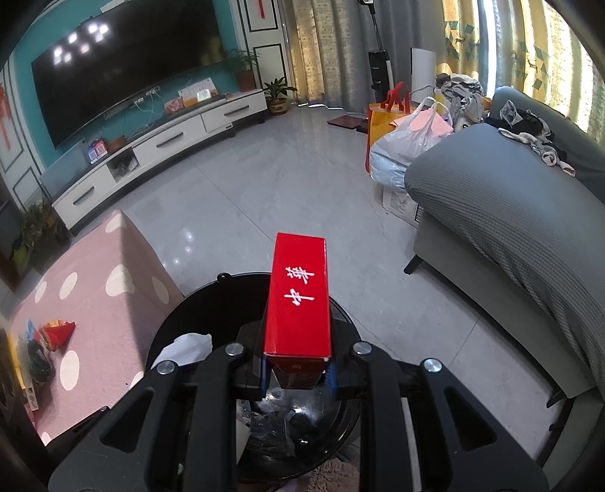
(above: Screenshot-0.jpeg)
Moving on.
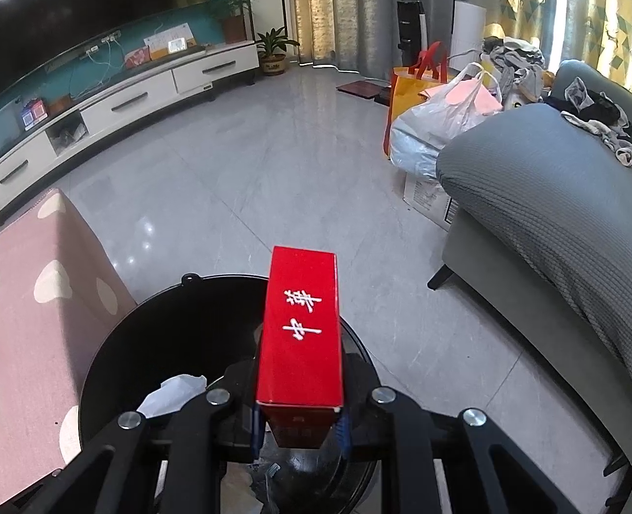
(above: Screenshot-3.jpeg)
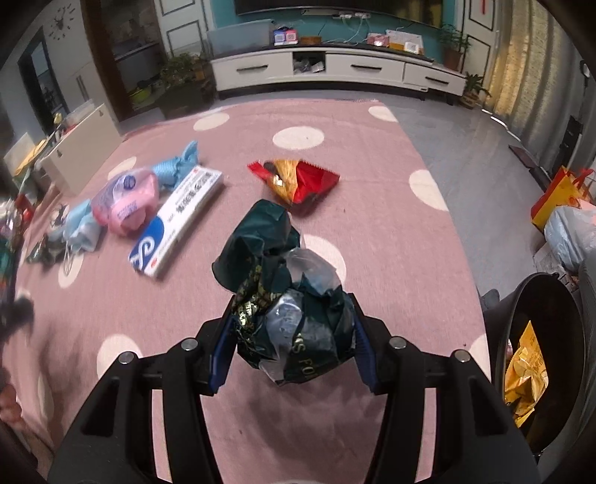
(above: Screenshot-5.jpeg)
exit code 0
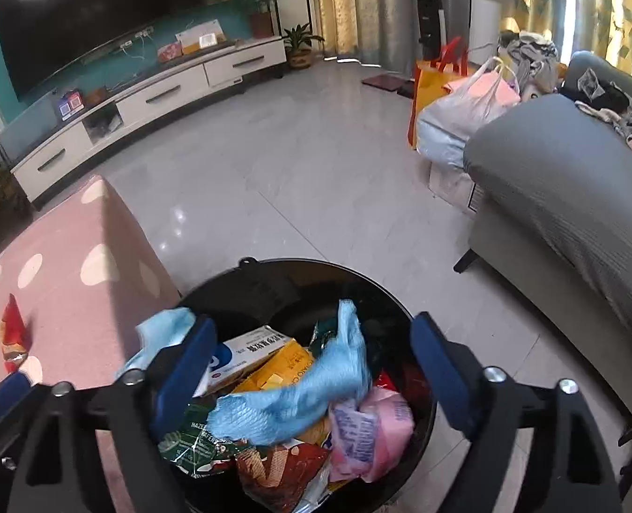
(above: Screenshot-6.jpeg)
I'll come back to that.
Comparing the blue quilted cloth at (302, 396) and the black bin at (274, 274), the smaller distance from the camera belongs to the blue quilted cloth.
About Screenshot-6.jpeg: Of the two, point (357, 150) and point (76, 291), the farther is point (357, 150).
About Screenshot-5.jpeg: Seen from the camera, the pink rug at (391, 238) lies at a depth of 20 centimetres.
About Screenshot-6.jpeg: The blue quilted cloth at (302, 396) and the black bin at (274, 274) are 11 centimetres apart.
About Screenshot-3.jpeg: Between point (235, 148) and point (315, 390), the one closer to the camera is point (315, 390).
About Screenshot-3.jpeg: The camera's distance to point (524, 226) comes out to 36 centimetres.
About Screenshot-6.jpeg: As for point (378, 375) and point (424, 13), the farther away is point (424, 13).
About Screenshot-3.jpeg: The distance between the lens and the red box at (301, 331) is 9 centimetres.
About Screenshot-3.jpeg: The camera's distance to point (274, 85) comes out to 186 centimetres.
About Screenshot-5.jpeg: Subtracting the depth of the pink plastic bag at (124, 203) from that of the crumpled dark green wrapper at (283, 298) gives -10 centimetres.
